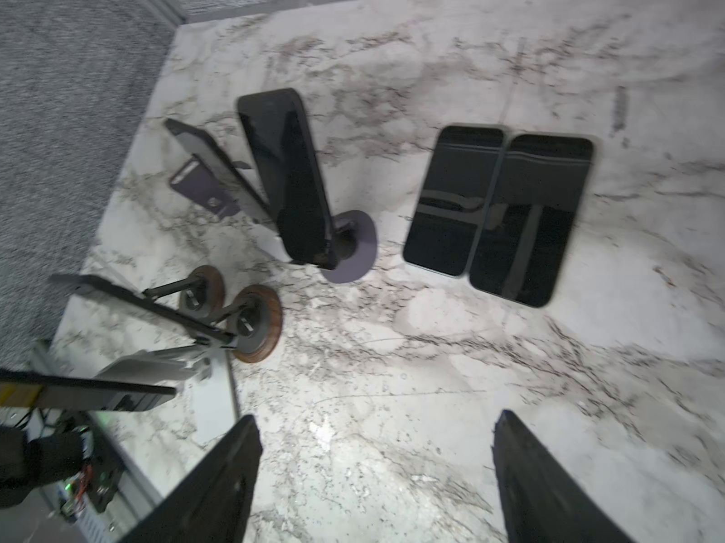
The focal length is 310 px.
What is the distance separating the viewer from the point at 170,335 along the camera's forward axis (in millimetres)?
471

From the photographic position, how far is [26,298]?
2.071 feet

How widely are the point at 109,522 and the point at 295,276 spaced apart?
0.428m

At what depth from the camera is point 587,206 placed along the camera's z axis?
26.0 centimetres

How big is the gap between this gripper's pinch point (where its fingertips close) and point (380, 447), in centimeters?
23.6

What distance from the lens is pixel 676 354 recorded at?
0.220m

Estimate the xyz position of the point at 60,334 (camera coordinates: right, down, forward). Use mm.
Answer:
(-602, 117, 619)

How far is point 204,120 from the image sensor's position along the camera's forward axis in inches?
21.32

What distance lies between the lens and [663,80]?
0.251 m

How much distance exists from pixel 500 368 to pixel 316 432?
0.663 feet

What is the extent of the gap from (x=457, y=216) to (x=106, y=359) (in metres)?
0.613

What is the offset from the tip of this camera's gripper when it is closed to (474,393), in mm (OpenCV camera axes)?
(100, 55, 178)

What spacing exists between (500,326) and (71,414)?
0.664m

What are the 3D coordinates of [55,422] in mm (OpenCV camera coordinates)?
(-502, 232, 513)

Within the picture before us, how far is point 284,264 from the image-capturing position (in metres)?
0.398

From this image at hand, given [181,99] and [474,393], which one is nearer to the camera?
[474,393]

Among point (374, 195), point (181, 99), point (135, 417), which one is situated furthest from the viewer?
point (181, 99)

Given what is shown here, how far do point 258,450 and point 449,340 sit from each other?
8.88 inches

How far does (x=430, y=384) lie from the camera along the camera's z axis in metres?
0.292

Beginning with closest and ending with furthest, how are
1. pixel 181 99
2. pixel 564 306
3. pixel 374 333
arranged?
1. pixel 564 306
2. pixel 374 333
3. pixel 181 99

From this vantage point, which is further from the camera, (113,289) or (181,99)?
(181,99)

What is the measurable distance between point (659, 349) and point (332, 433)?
0.291 m

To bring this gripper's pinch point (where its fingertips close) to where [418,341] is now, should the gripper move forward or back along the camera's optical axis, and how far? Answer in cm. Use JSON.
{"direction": "forward", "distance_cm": 20.8}

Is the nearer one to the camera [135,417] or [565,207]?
[565,207]

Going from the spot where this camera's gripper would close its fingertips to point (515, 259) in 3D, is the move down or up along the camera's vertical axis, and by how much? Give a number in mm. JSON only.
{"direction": "up", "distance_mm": 58}

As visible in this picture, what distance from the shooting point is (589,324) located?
24.5 centimetres

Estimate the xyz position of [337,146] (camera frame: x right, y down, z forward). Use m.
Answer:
(-0.033, -0.154, 0.395)
